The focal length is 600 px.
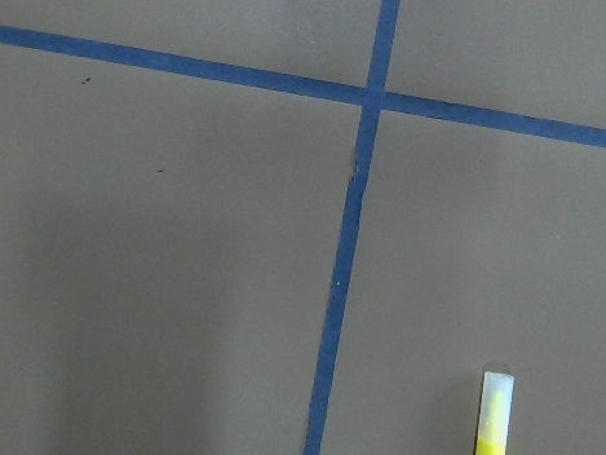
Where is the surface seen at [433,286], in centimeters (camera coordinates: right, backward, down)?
(7.3, -33.7, 3.3)

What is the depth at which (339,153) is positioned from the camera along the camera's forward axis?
0.335 metres

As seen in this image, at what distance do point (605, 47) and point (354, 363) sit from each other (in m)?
0.227

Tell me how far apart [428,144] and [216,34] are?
13.4 cm

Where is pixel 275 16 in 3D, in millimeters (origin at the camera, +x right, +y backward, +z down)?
(-15, -333, -118)

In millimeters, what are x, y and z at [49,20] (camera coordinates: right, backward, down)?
(-142, -330, -116)

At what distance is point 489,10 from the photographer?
0.336m

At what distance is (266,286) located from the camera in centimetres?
33.5

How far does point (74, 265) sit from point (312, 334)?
138 millimetres

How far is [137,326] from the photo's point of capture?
333 millimetres

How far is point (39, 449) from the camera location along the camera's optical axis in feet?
1.091

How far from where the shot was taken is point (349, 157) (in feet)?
1.100

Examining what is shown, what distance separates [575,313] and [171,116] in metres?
0.252

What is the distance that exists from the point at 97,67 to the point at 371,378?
23.2 centimetres

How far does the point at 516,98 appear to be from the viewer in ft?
1.105

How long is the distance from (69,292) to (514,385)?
25.5 centimetres

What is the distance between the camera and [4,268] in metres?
0.331

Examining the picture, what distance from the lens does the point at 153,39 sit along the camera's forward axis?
331mm
